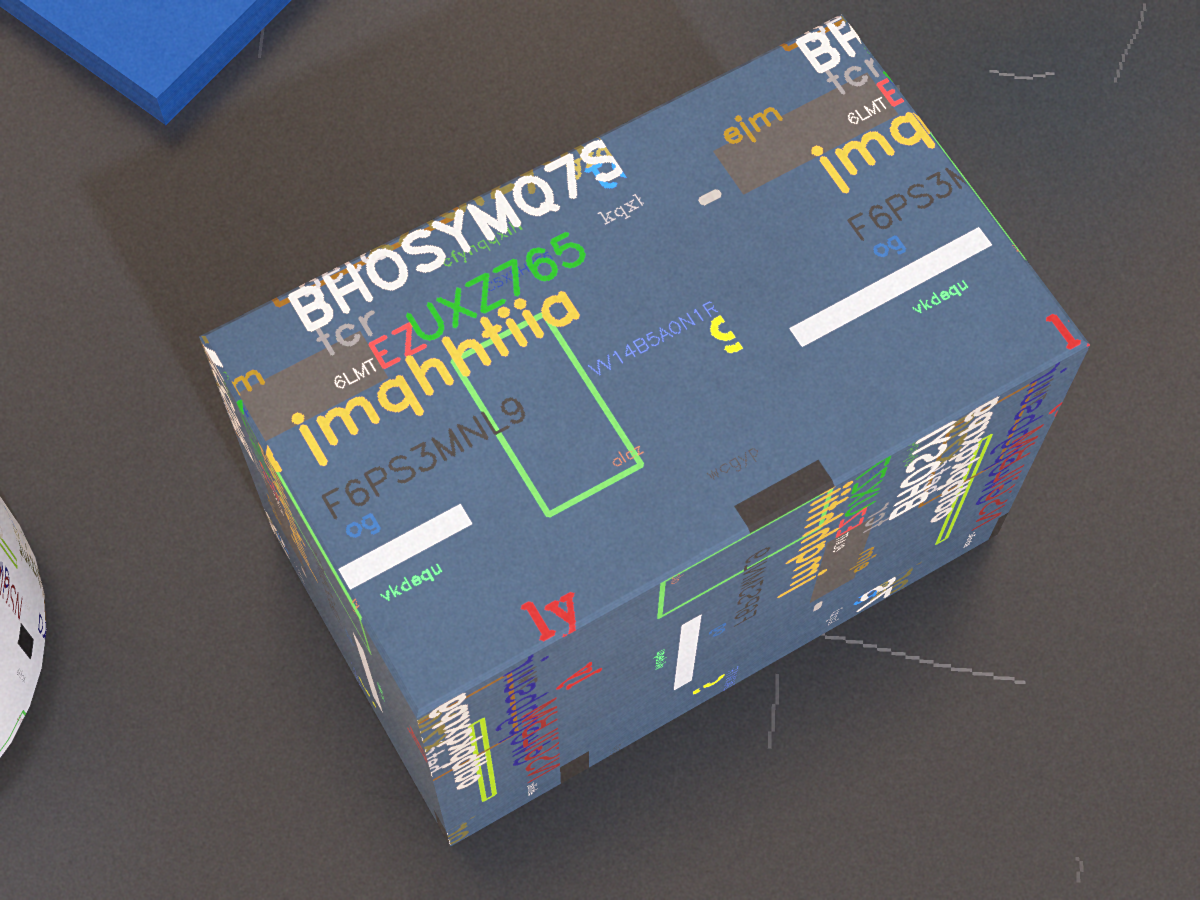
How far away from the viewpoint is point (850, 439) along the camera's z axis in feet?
1.001

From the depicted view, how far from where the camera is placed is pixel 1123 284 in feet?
1.326

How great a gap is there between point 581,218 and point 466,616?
0.212 feet

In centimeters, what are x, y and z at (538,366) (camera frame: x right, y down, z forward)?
(-0.9, -1.2, 31.0)

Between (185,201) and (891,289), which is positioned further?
(185,201)

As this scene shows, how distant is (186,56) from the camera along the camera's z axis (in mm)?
412

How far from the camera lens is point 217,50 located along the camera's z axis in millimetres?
416

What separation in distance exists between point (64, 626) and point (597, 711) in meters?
0.102

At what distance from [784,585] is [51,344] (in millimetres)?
152

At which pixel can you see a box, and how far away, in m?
[646, 418], 0.306 m

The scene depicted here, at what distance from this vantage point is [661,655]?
330 mm

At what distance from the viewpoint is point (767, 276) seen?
0.316 m

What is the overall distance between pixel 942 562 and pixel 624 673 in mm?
78

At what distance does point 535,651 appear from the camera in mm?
293

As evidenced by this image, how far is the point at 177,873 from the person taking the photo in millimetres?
359

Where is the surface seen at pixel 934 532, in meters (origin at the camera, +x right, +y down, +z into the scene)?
(0.056, 0.014, 0.357)

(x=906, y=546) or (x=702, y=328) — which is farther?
(x=906, y=546)

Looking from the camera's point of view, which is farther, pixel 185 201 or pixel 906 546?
pixel 185 201
